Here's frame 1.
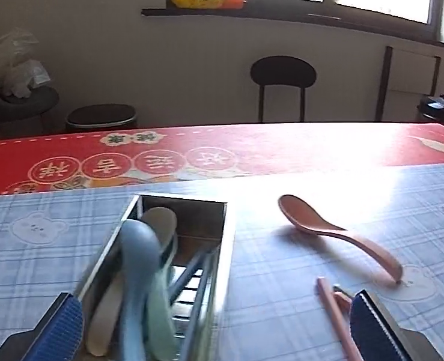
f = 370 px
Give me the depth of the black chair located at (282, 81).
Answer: Approx. 131.2 centimetres.
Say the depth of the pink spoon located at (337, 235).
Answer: Approx. 33.2 centimetres.
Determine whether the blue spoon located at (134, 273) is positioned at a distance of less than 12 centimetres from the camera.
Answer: No.
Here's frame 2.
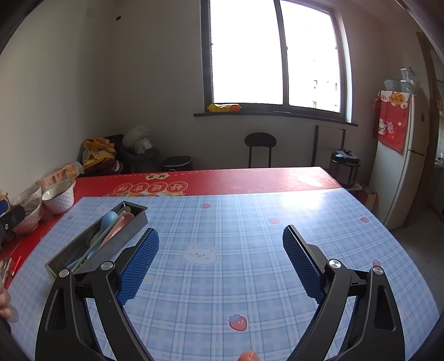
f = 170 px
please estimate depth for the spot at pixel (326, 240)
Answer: Approx. 30.0 centimetres.
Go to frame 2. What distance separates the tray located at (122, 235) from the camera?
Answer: Approx. 31.0 centimetres.
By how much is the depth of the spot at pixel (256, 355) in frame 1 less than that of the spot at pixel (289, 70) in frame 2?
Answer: 97.0 centimetres.
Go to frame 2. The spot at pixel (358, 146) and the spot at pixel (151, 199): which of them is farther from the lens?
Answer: The spot at pixel (358, 146).
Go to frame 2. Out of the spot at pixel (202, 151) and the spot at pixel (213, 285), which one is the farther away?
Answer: The spot at pixel (202, 151).
